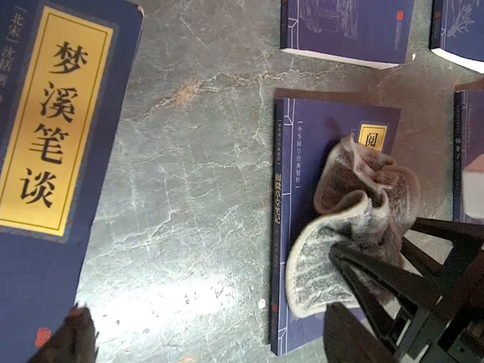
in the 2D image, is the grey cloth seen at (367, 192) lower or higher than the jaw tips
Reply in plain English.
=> In the 2D image, the grey cloth seen at (367, 192) appears higher than the jaw tips.
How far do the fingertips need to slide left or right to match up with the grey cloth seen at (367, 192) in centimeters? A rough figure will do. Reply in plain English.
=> The side-to-side move that centers the gripper on the grey cloth is 13 cm to the right.
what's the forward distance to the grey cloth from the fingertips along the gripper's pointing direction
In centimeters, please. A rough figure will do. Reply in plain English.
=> Along where the gripper points, the separation between its tips and the grey cloth is 14 cm.
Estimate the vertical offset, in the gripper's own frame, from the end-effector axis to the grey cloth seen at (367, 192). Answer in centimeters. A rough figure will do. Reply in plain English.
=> The up/down offset of the grey cloth seen at (367, 192) from the tool axis, in the tool frame, is 5 cm down.
